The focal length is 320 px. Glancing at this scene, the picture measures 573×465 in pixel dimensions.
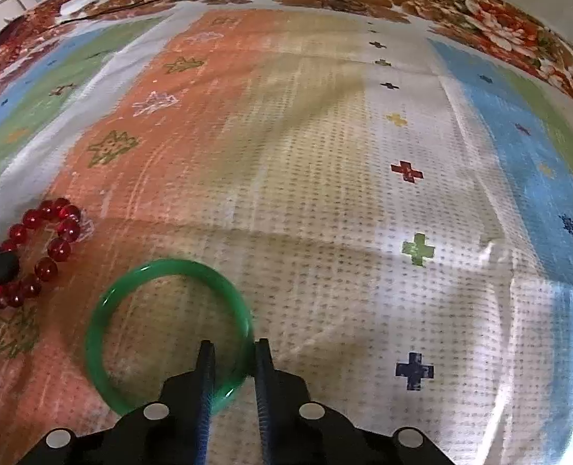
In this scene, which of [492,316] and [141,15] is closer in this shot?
[492,316]

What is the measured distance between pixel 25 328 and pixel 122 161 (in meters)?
0.120

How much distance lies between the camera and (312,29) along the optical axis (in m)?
0.334

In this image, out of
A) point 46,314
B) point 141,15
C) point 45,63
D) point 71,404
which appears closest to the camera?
point 71,404

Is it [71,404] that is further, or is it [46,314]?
[46,314]

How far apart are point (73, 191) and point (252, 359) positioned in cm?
15.5

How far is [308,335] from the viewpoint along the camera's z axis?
0.121 m

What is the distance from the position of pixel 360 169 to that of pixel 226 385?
13.3 cm

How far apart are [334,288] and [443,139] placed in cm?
15.0

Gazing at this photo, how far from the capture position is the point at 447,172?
18.2cm

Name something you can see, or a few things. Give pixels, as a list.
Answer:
- green bangle (116, 310)

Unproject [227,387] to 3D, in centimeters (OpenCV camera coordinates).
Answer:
(-2.1, 5.7, 10.6)

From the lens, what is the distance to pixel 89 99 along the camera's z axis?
0.243 metres

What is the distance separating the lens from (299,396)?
0.270 ft

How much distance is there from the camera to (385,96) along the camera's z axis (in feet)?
0.771

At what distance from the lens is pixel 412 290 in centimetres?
13.3

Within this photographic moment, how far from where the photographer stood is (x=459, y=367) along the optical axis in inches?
4.40

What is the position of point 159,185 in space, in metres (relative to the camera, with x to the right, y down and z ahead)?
(-0.070, -0.028, 0.169)
